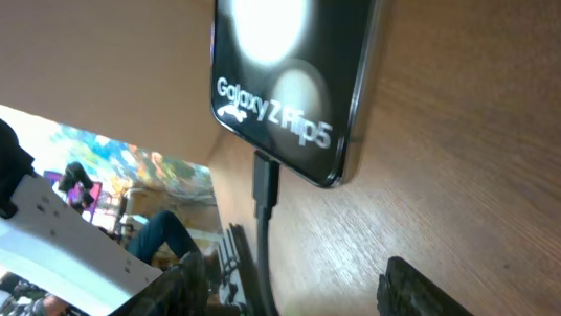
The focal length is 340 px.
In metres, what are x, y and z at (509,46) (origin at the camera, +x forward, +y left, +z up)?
(0.260, -0.184, 0.090)

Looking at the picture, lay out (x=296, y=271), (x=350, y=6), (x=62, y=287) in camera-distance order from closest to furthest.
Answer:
(x=350, y=6), (x=62, y=287), (x=296, y=271)

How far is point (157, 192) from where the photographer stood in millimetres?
2520

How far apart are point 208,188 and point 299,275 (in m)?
2.337

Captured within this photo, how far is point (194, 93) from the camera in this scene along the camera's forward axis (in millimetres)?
861

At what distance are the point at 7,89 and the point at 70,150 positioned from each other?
1.759m

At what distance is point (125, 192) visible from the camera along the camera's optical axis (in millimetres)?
2394

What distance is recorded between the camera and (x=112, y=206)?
226.7 cm

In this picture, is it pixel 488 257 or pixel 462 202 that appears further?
pixel 462 202

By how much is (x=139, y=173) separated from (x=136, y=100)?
1.821 m

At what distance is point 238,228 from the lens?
0.631m

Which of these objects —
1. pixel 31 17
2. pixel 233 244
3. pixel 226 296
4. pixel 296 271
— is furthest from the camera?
pixel 31 17

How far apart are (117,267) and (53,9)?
625mm

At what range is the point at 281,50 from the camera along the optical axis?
0.315 ft

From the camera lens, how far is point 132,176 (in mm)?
2505

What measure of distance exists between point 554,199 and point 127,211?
235.9 centimetres

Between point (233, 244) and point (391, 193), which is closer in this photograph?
point (391, 193)

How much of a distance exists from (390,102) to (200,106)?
613mm

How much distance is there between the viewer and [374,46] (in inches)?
2.96

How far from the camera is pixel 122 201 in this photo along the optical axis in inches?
90.45

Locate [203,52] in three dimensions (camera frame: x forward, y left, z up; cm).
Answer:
(82.0, 18.5, 25.4)

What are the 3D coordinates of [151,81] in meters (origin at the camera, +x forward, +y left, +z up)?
(0.819, 0.308, 0.184)

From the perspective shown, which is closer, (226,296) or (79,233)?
(79,233)
